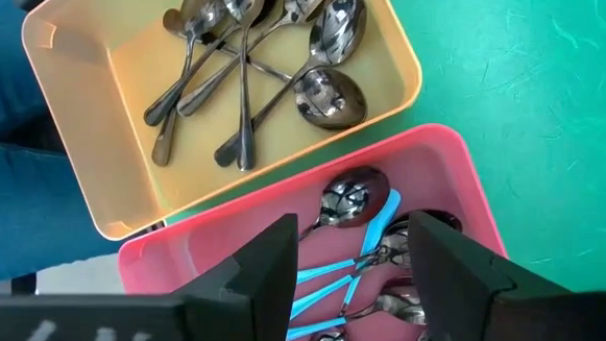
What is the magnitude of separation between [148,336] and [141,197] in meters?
0.301

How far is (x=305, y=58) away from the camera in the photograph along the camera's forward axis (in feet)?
0.890

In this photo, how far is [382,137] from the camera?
260 mm

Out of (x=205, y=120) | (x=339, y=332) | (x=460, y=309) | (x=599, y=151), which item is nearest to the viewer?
(x=460, y=309)

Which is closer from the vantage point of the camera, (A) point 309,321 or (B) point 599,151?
(B) point 599,151

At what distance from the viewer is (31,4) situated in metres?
0.293

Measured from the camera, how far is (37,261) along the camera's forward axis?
0.591 metres

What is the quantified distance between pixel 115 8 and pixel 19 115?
1.348ft

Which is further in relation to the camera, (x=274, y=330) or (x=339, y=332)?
(x=339, y=332)

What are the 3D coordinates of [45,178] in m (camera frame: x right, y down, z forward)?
(-0.419, 0.014, 0.563)

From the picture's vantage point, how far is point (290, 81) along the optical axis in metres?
0.273

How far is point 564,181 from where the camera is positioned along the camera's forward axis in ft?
0.724

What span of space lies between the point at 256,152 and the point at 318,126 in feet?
0.210

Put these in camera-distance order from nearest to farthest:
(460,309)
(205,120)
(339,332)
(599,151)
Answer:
(460,309) → (599,151) → (339,332) → (205,120)

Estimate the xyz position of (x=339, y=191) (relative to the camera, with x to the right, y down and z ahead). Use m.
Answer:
(0.025, 0.014, 0.233)

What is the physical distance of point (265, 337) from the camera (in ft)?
0.223

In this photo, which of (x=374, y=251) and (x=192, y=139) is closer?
(x=374, y=251)

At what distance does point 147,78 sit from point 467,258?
0.324 m

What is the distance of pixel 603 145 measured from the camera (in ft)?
0.695

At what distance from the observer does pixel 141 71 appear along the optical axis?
1.053ft

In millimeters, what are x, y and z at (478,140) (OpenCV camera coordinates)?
(126, -22, 237)

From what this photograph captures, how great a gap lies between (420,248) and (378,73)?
0.610 ft

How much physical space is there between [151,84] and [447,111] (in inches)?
10.25
